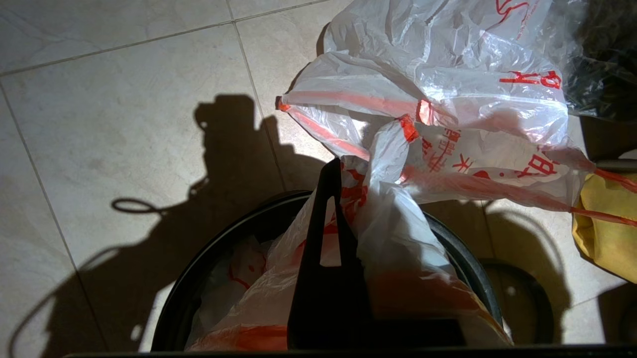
distance camera to the point at (621, 106): 51.8 cm.
the point at (322, 73) z-depth: 38.6 cm.
the point at (114, 199) depth value: 46.8 cm.
the point at (120, 208) observed depth: 46.9 cm.
the point at (608, 286) range from camera: 61.6 cm.
